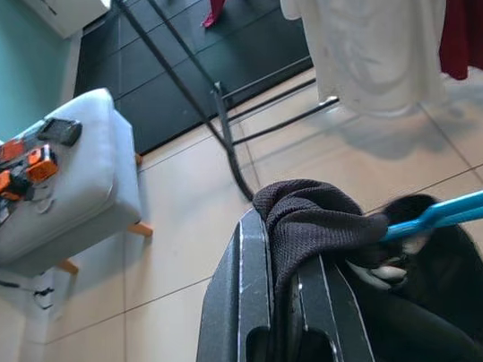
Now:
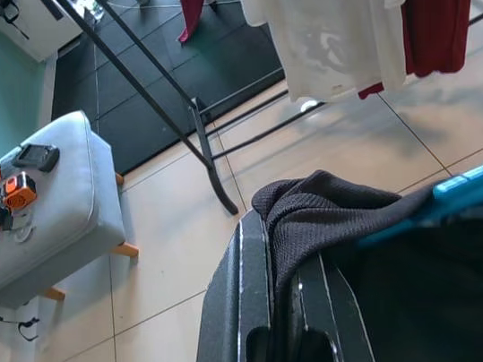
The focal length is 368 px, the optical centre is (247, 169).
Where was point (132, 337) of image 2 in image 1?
[142, 314]
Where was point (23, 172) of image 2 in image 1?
[46, 145]
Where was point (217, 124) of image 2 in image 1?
[238, 111]
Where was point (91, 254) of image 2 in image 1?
[108, 231]
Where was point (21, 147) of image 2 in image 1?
[44, 120]
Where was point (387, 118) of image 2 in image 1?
[414, 114]
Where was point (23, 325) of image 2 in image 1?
[38, 294]
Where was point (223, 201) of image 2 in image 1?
[241, 186]
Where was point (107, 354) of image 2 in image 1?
[117, 329]
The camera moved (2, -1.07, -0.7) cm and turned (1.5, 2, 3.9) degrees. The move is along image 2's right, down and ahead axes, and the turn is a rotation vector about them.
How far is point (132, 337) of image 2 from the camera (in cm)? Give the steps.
Match in image 1: (142, 314)
Lens distortion: small
Without the rotation = (142, 314) rotated by (-1.5, -2, -3.9) degrees = (137, 334)
Parallax in x = 137 - 132 = 5 px, too small to triangulate
Estimated depth ≈ 111.2 cm
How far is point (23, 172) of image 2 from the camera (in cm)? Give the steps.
Match in image 1: (46, 145)
Lens distortion: small
Without the rotation = (46, 145) rotated by (-1.5, -2, -3.9) degrees = (28, 169)
Parallax in x = 28 - 23 = 5 px, too small to triangulate
Estimated depth ≈ 106.7 cm
